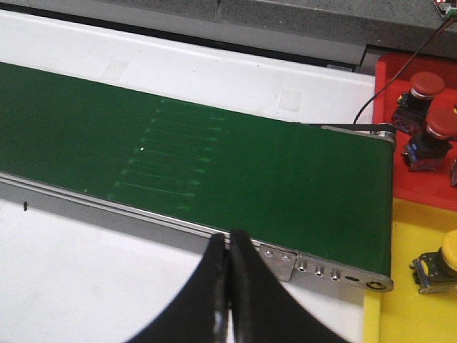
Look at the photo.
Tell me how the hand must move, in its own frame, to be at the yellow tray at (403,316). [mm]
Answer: Measured from the fingertips in the gripper frame, the yellow tray at (403,316) lies 164 millimeters to the right, 183 millimeters down and 168 millimeters forward.
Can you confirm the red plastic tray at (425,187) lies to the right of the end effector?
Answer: yes
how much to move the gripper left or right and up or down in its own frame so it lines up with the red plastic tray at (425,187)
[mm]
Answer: The in-plane displacement from the gripper axis to the red plastic tray at (425,187) amounts to 230 millimeters to the right and 103 millimeters down.
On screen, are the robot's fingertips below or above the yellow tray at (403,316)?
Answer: The robot's fingertips appear above the yellow tray at (403,316) in the photo.
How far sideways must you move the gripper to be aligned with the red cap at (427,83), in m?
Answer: For the red cap at (427,83): 0.229 meters to the right.
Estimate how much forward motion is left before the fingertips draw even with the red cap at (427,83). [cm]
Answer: 32.4 centimeters from the fingertips.
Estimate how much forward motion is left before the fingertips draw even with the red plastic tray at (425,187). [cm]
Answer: Something like 28.6 centimeters.
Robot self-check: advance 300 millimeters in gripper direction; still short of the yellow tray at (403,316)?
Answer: no
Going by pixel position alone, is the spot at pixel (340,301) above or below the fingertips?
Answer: The spot at pixel (340,301) appears below the fingertips in the camera image.
